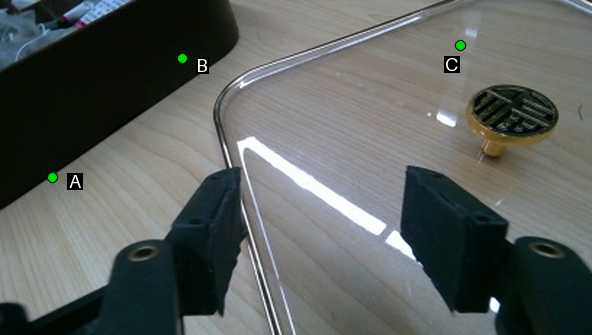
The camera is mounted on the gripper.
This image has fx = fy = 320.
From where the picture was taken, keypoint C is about 21 cm away.
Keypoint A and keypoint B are 11 cm apart.
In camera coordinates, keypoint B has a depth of 22 cm.
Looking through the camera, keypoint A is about 20 cm away.
